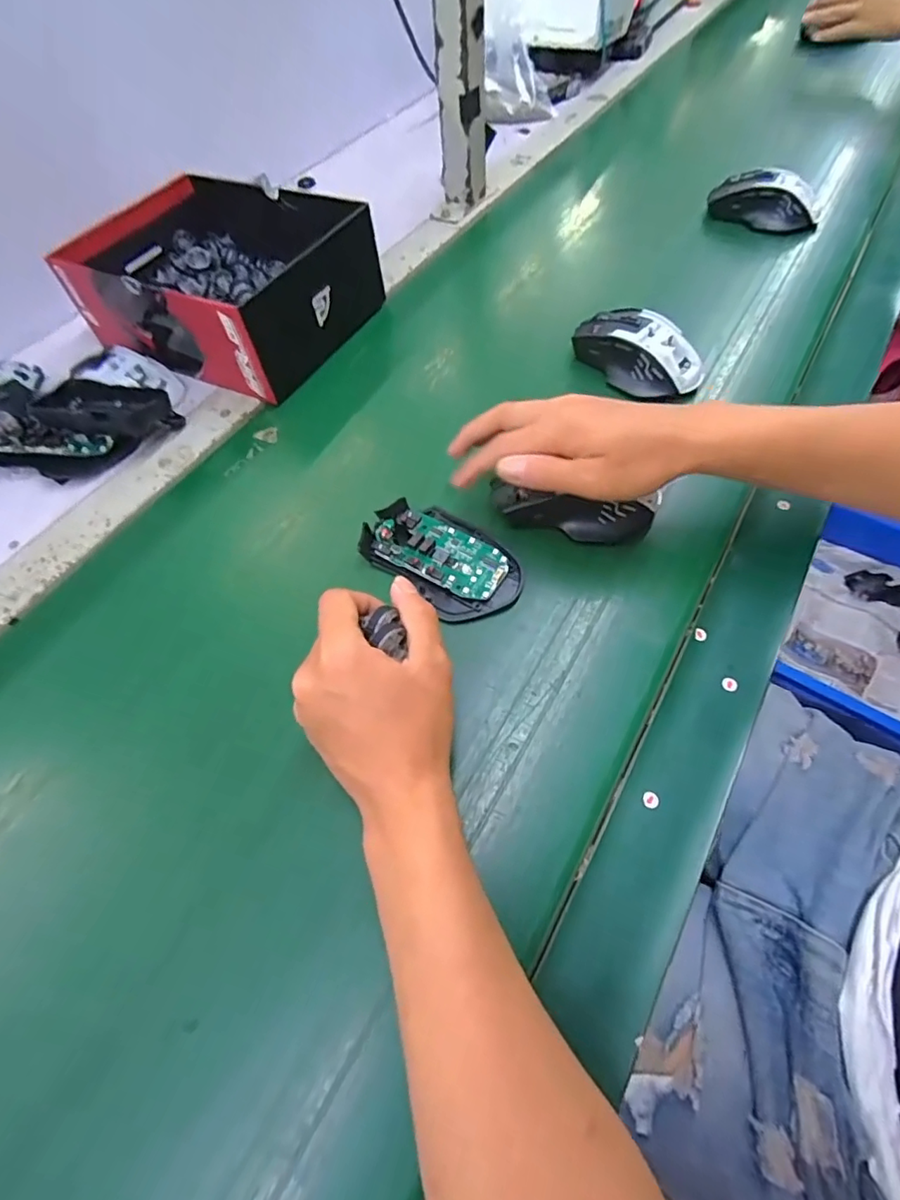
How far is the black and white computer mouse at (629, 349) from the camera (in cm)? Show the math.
Edge pixels: (574, 356), (699, 356)
Real size ~ 10.6 cm
Size in the image = 699 - 574 = 125 px
Focal length ~ 540 px
Depth = focal length * real size / size in the image = 540 * 10.6 / 125 = 45.8 cm
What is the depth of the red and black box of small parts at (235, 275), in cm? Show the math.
Edge pixels: (49, 254), (380, 309)
Real size ~ 32.8 cm
Size in the image = sqrt((380 - 49)**2 + (309 - 254)**2) = 336 px
Depth = focal length * real size / size in the image = 540 * 32.8 / 336 = 52.7 cm
